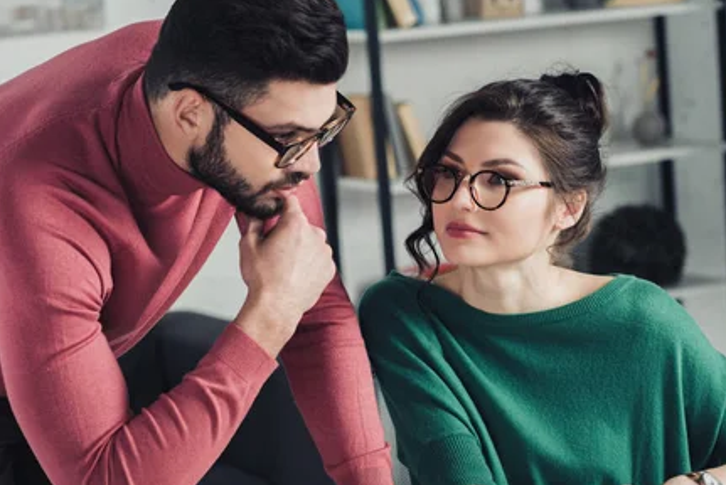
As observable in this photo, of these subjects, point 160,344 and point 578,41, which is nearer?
point 160,344

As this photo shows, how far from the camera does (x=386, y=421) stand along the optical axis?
207 cm

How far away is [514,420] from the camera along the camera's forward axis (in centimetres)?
174

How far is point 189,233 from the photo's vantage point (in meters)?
1.65

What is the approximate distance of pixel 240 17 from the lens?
1388 mm

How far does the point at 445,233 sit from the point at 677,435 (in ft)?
1.34

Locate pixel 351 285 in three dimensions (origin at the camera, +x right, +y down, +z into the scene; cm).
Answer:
(-3, 13, 400)

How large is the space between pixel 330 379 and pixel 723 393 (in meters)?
0.53

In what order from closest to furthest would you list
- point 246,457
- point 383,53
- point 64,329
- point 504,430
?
point 64,329 < point 504,430 < point 246,457 < point 383,53

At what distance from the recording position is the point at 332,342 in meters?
1.70

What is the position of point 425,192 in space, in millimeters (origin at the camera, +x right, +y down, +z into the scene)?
(84, -67, 1813)

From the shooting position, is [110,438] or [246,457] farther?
[246,457]

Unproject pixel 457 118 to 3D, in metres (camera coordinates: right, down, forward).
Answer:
(0.13, -0.17, 1.84)

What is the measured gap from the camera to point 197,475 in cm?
145

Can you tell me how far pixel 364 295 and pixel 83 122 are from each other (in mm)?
535

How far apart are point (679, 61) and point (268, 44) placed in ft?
10.2

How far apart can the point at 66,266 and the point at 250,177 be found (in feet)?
0.72

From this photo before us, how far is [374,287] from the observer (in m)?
1.88

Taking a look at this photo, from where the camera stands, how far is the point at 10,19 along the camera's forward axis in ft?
11.8

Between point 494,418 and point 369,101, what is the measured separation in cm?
203

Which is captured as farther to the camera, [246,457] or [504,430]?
[246,457]

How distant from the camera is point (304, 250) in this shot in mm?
1539

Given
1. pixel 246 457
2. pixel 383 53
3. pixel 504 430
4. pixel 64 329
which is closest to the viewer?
pixel 64 329
